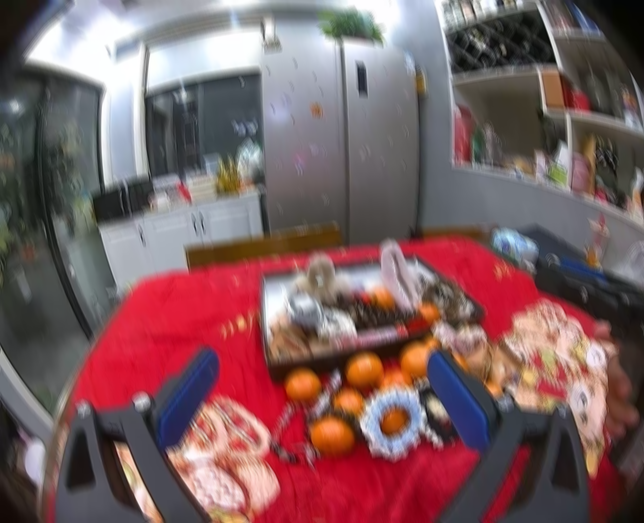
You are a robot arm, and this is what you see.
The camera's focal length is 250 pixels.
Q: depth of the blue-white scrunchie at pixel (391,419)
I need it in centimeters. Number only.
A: 18.8
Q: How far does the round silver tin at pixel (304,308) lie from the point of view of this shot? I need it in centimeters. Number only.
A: 31.4
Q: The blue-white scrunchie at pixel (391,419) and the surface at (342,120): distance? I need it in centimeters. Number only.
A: 130.5
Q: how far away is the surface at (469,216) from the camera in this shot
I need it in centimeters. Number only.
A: 107.1
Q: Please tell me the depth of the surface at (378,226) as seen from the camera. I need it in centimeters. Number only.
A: 140.5
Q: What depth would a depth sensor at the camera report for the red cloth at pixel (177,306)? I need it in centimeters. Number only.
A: 40.2
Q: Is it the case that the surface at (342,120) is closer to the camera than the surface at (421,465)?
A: No.
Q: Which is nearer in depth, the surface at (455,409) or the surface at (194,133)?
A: surface at (455,409)
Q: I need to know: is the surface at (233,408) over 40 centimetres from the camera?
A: No.
